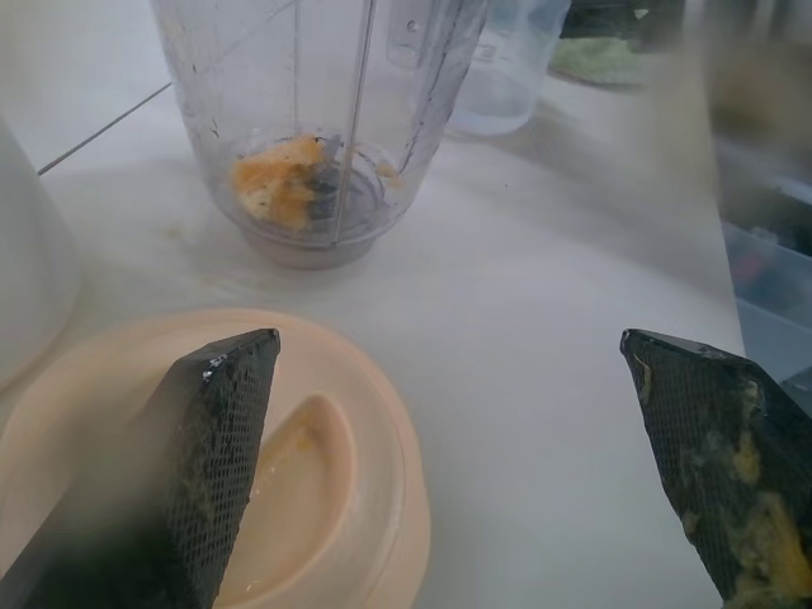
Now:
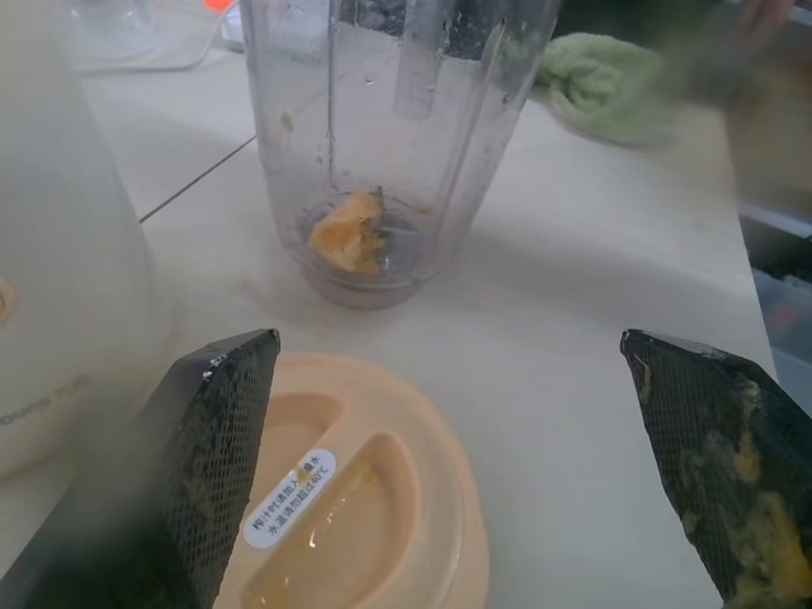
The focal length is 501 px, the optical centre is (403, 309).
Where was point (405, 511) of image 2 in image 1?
[340, 479]
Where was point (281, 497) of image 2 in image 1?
hidden
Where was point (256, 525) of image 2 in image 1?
hidden
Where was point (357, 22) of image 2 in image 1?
out of view
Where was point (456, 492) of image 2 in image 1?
[397, 457]
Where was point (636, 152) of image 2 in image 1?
[607, 95]
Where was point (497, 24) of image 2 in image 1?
out of view
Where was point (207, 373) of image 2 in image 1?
on the gripper
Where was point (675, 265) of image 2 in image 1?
[643, 214]
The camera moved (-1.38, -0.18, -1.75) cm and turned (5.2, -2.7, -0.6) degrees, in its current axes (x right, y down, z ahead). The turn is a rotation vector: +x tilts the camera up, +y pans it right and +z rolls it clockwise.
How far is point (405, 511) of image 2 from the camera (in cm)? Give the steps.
In image 1: (340, 479)
Lens distortion: small
Corrected for the turn = (340, 479) rotated by (-5.2, 2.7, 0.6) degrees = (360, 530)
Shift in x = 360 - 405 = -45 px
Pixels from centre = 360 - 403 = -43 px
Depth = (focal length * move right - pixels from centre * move ahead) / shift = (501 * (-1.38) - (-43) * (-1.75)) / (-45) = (-691.38 - 75.25) / (-45) = -766.63 / (-45) = 17.0 cm
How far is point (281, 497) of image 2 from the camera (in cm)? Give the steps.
In image 1: hidden, so can't triangulate
Depth by eye ~ 15.7 cm
